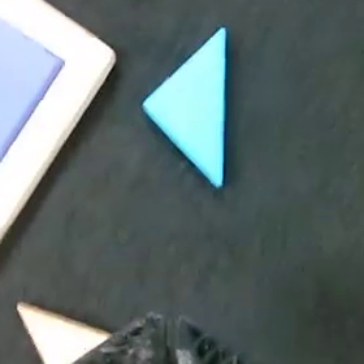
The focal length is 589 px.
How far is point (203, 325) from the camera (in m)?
0.192
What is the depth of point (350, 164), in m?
0.193
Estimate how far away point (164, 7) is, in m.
0.185
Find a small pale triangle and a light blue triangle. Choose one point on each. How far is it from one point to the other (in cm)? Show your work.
Small pale triangle: at (61, 337), depth ~ 18.4 cm
Light blue triangle: at (199, 103), depth ~ 18.0 cm
Offset in the image plane ~ 8.4 cm
Depth offset = 18.4 - 18.0 = 0.4 cm
Straight-line distance = sqrt(offset in the image plane**2 + depth offset**2) = sqrt(8.4**2 + 0.4**2) = 8.4 cm
